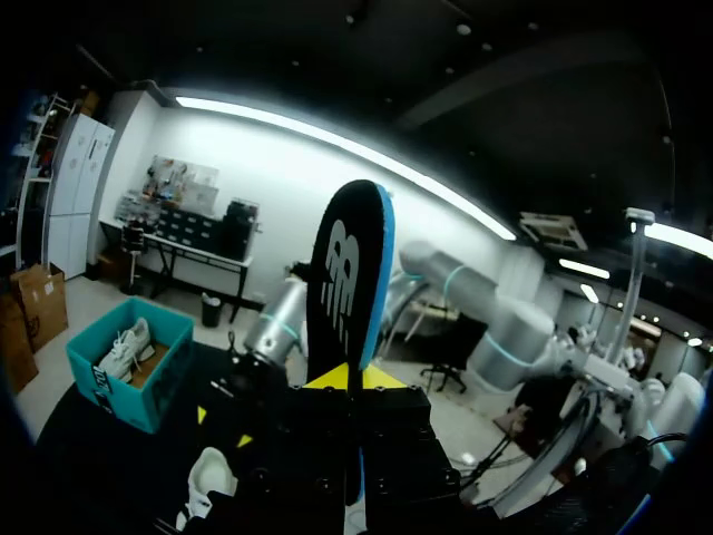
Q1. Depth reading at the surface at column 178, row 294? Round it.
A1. 8 ft

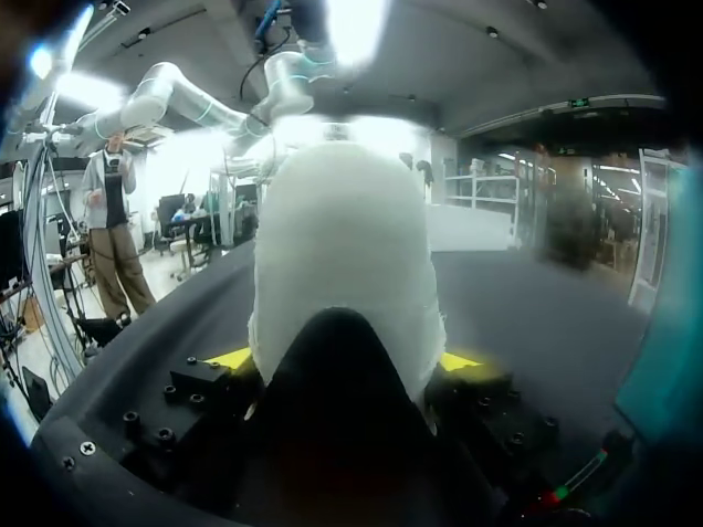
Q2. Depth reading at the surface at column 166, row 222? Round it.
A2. 12 ft

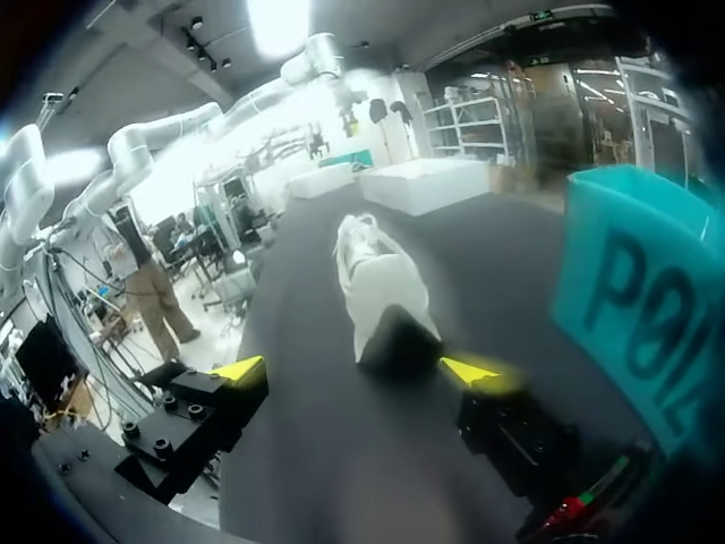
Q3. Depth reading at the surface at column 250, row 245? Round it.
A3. 8 ft

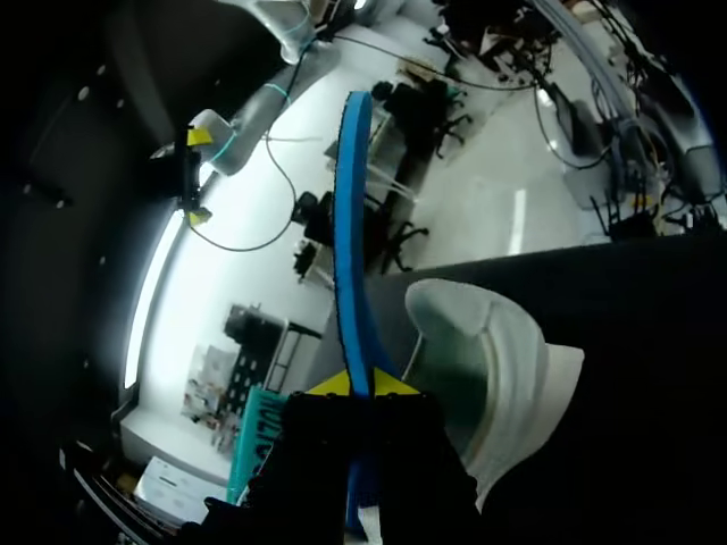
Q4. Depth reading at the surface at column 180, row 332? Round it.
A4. 8 ft

